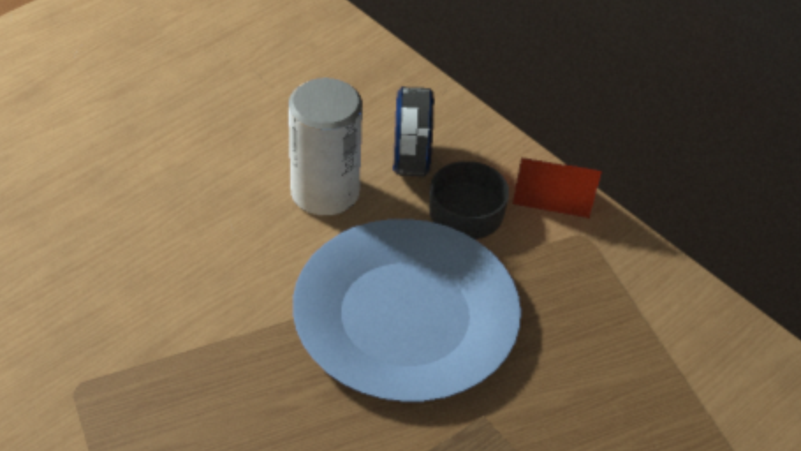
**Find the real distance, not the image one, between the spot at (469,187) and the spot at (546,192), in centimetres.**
7.6 cm

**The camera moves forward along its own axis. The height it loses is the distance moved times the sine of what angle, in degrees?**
49 deg

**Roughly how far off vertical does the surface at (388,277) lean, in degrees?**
90 deg

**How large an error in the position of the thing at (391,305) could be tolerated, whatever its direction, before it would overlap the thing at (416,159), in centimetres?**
5.2 cm

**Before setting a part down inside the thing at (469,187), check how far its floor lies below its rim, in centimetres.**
2.6 cm

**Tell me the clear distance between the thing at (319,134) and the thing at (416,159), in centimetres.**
3.2 cm

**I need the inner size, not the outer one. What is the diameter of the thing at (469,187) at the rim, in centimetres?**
6.9 cm

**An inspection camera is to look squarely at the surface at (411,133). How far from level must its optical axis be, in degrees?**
43 deg

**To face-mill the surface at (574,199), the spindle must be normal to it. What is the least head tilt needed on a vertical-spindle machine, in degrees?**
90 deg

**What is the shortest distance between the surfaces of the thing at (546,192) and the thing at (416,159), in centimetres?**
8.2 cm

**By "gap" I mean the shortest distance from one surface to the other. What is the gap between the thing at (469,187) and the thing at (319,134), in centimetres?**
6.7 cm

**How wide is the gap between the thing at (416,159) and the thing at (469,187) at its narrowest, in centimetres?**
0.7 cm

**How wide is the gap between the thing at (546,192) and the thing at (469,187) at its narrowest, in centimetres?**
0.9 cm

